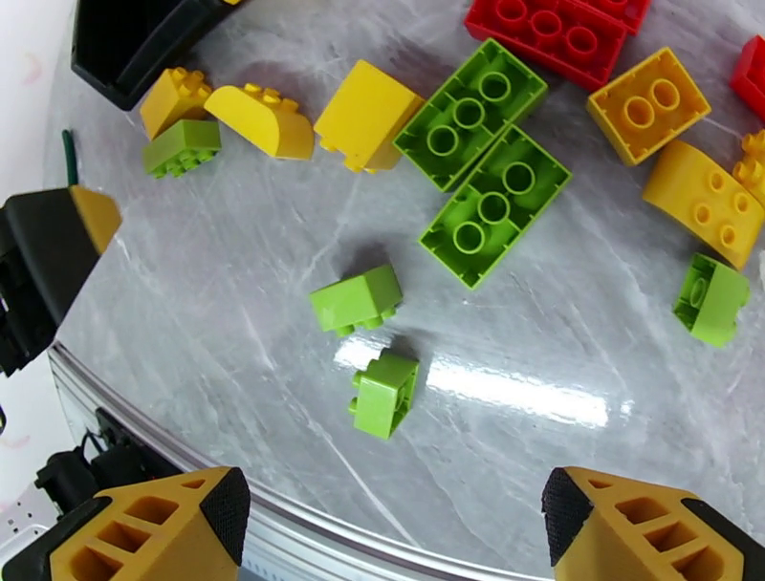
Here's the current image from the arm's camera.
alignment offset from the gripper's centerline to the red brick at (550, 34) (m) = right 0.06 and up 0.12
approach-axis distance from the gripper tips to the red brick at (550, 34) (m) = 0.10
